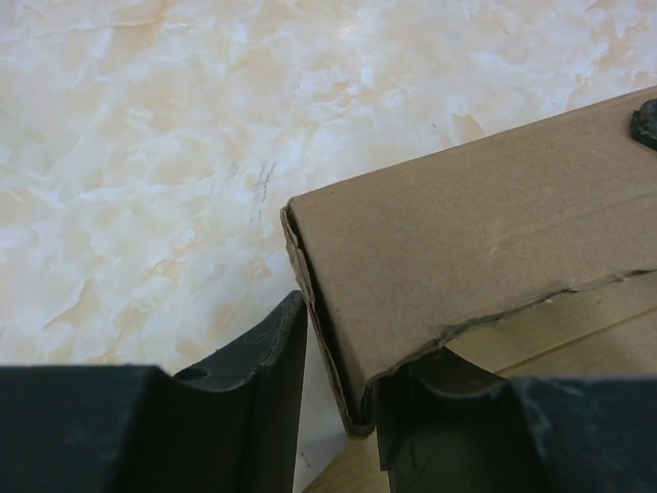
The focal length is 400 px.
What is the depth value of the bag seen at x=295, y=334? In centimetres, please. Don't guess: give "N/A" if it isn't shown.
N/A
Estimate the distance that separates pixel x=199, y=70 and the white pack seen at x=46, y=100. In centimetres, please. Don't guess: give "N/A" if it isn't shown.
N/A
Would you say pixel x=278, y=95 is behind the paper box seen at x=471, y=236, depth-wise, from the camera's view? Write 1 for yes and 0 for no. Don't guess: give "N/A" if it isn't shown.
1
